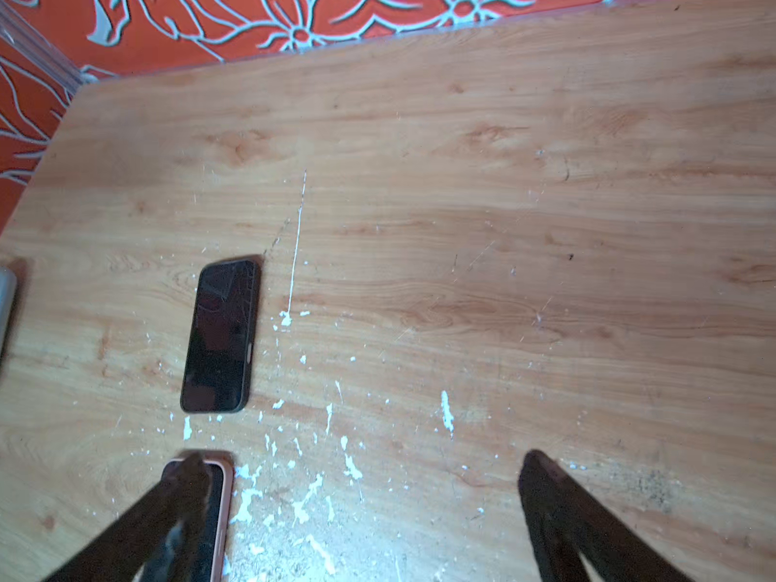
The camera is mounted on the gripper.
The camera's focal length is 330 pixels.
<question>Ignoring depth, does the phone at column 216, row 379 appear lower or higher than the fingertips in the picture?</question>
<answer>higher</answer>
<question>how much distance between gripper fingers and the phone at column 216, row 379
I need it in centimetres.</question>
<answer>27.8 cm</answer>
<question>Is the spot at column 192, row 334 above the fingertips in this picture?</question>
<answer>yes</answer>
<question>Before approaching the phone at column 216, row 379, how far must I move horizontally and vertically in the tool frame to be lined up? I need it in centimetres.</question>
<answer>left: 15.2 cm, down: 13.7 cm</answer>
